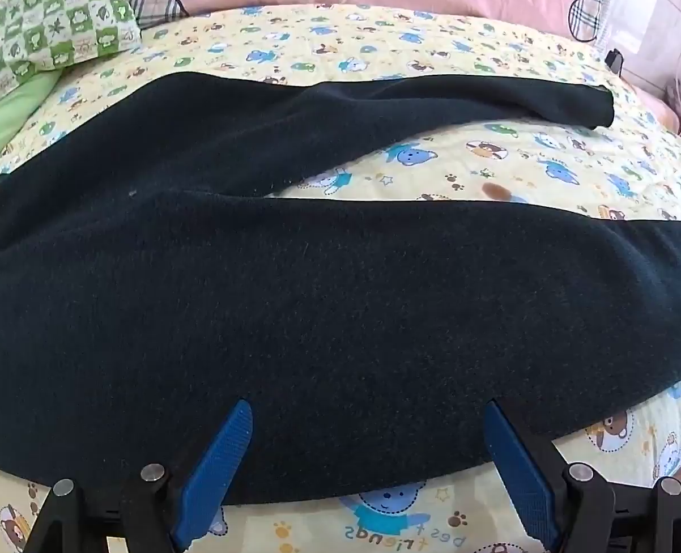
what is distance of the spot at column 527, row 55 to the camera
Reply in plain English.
Depth: 0.421 metres.
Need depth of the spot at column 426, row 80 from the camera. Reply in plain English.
The depth is 0.282 metres.
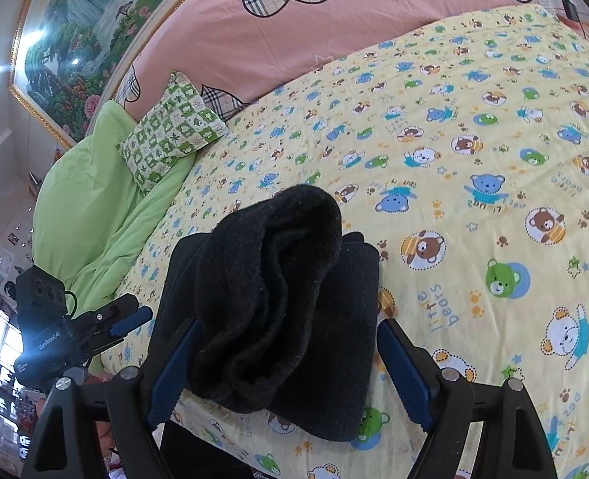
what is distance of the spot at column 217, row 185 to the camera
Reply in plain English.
Depth: 0.495 metres.
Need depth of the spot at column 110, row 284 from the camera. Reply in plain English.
The depth is 0.520 metres.
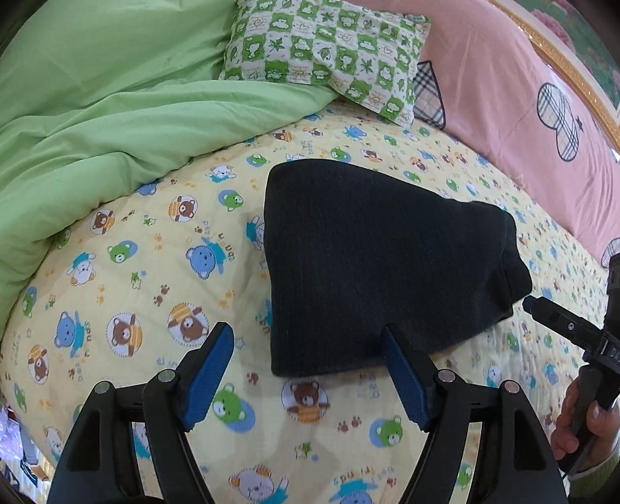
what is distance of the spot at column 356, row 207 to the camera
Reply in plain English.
Depth: 0.156 metres.
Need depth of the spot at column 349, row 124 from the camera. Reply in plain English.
The depth is 0.370 metres.
